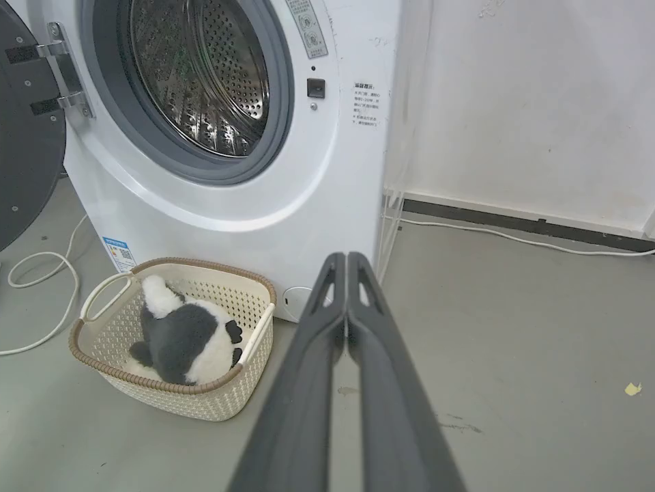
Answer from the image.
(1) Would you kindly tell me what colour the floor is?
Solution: Grey
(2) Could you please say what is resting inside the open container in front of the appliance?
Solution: A fluffy grey and white plush toy is in the basket.
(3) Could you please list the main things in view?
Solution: Washing machine, basket, plush toy, white cable, gripper
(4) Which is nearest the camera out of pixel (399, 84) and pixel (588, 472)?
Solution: pixel (399, 84)
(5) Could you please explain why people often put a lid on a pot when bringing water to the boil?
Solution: A lid keeps heat in, so the water boils sooner and uses less energy.
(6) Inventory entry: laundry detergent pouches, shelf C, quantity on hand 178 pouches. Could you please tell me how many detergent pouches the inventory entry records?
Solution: The entry records 178 pouches on hand.
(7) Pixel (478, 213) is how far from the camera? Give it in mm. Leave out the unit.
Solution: 976
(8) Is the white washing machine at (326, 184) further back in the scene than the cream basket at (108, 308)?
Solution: No.
